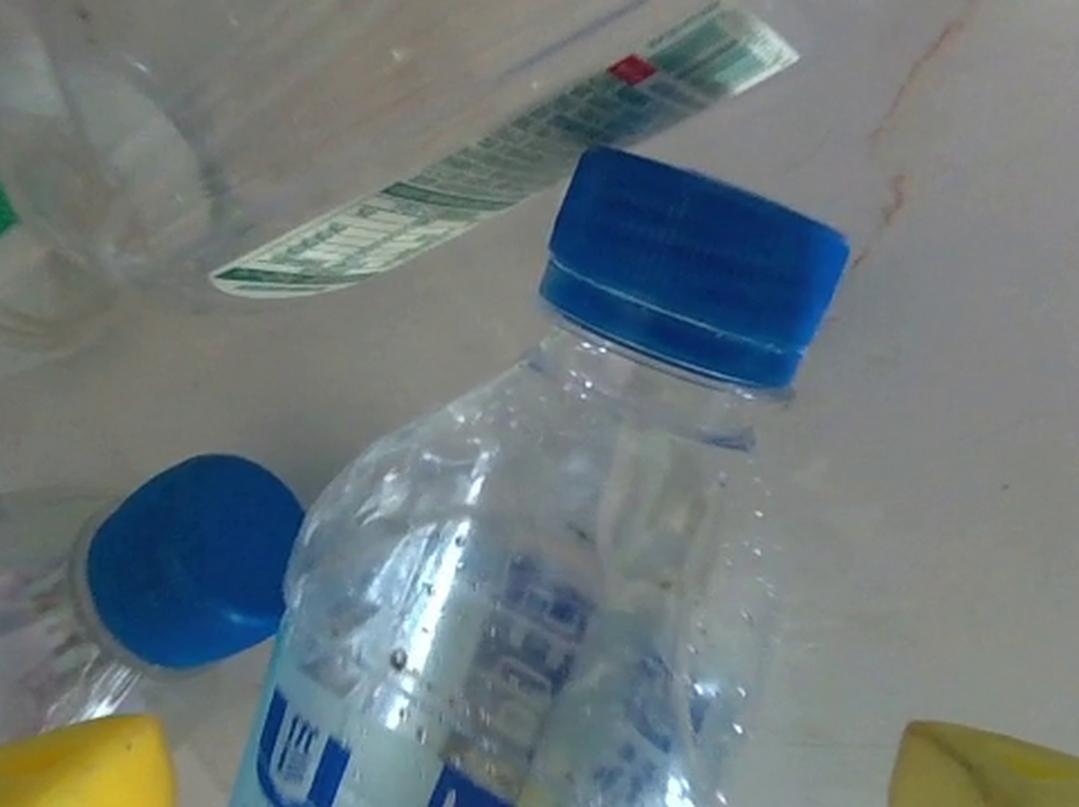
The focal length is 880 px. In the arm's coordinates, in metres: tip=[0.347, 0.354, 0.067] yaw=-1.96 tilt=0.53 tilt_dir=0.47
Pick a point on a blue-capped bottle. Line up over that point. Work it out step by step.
Blue-capped bottle: pixel (519, 655)
Going straight down, the gripper lands at: (535, 763)
Gap right in the image: about -0.001 m
Gap up in the image: about 0.011 m
Image right, in the arm's axes = (cos(yaw), sin(yaw)) = (cos(-1.96), sin(-1.96)) = (-0.379, -0.925)
Image up, in the arm's axes = (-sin(yaw), cos(yaw)) = (0.925, -0.379)
Move = gap right * image right + gap up * image up = -0.001 * (-0.379, -0.925) + 0.011 * (0.925, -0.379) = (0.011, -0.003) m
Target = tip + move = (0.347, 0.354) + (0.011, -0.003) = (0.358, 0.351) m
Length of the move = sqrt(0.011^2 + (-0.003)^2) = 0.011 m
Already lined up (within 0.02 m)? 0.011 < 0.02, so yes
